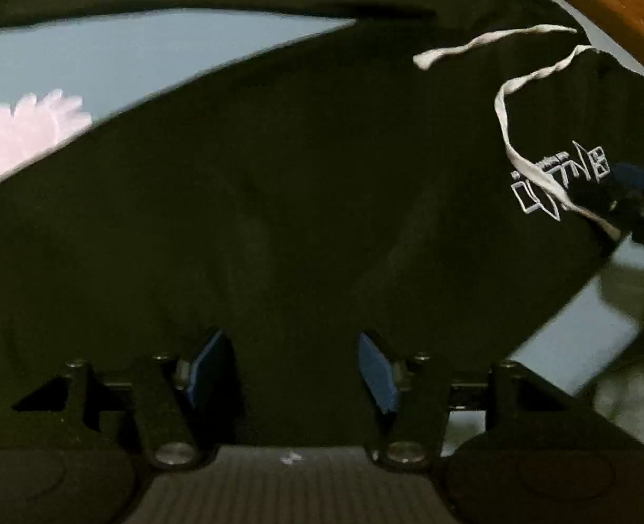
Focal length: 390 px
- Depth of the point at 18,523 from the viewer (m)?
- 0.033 m or so.
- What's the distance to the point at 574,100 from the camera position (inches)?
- Estimated at 11.1 in.
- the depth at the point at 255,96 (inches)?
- Looks like 8.8 in.
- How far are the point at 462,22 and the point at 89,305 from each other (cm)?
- Around 38.1 cm, point to point.
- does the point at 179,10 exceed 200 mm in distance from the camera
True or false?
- True
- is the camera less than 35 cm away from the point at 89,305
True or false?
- True
